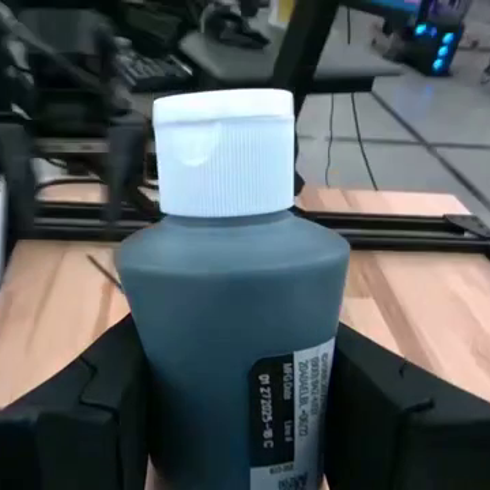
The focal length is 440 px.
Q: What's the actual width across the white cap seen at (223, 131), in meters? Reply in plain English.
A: From the image, the width of the white cap seen at (223, 131) is estimated at 0.024 meters.
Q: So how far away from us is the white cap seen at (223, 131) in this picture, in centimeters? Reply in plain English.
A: The range from the camera to the white cap seen at (223, 131) is 7.3 centimeters.
